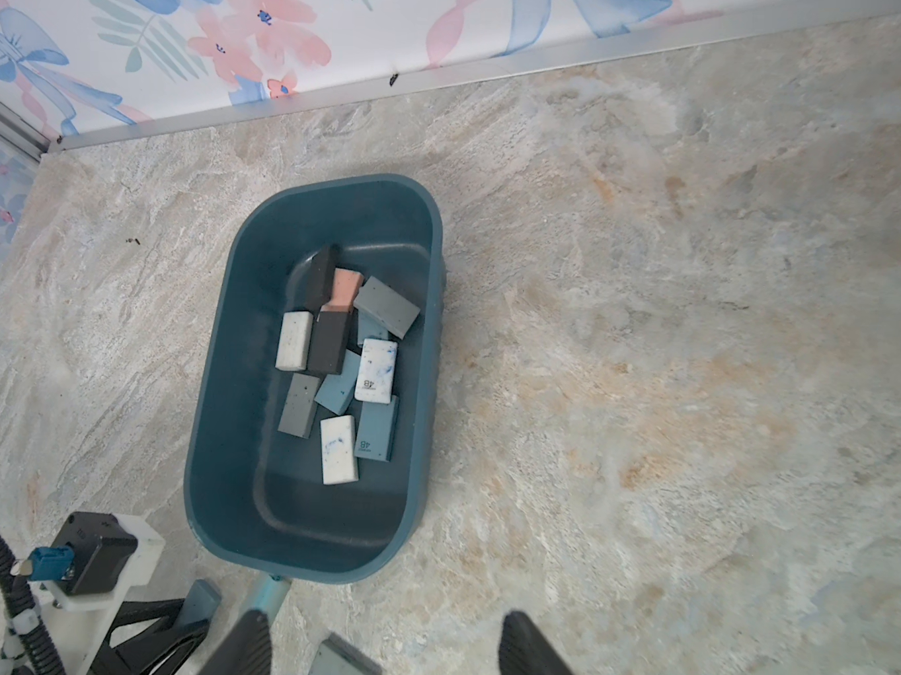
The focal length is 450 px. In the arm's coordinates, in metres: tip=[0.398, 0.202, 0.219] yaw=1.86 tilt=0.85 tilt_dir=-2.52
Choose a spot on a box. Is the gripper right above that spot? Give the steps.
Box: at (221, 433)
Where the gripper would land: (504, 578)
Error right in the picture ≈ -0.186 m
Error up in the picture ≈ 0.087 m
Picture right, in the arm's axes = (cos(yaw), sin(yaw)) = (cos(1.86), sin(1.86)) = (-0.285, 0.958)
Picture up, in the arm's axes = (-sin(yaw), cos(yaw)) = (-0.958, -0.285)
Move = error right * picture right + error up * picture up = -0.186 * (-0.285, 0.958) + 0.087 * (-0.958, -0.285) = (-0.030, -0.203) m
Target = tip + move = (0.398, 0.202) + (-0.030, -0.203) = (0.368, -0.001) m
Distance to move = sqrt((-0.030)^2 + (-0.203)^2) = 0.205 m
Lined up (within 0.02 m)? 0.205 >= 0.02, so no
